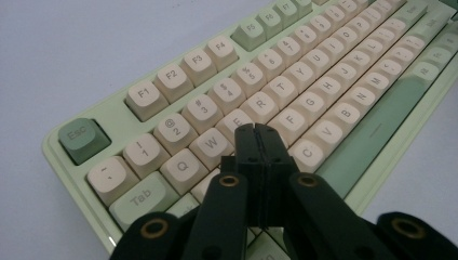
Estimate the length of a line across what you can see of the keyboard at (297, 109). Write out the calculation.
Actual size ≈ 25.6 cm
Opposite edges: (44, 149), (449, 86)
Apparent size = √((449 − 44)² + (149 − 86)²) = 410 px
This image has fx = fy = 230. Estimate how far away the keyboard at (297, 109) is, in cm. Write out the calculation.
Depth = focal length × actual size / apparent size = 230 × 25.6 / 410 = 14.4 cm
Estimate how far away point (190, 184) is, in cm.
11.4
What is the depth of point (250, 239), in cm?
10.1
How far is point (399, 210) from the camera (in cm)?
13.7
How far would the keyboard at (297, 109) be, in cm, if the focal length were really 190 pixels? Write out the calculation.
Depth = focal length × actual size / apparent size = 190 × 25.6 / 410 = 11.9 cm
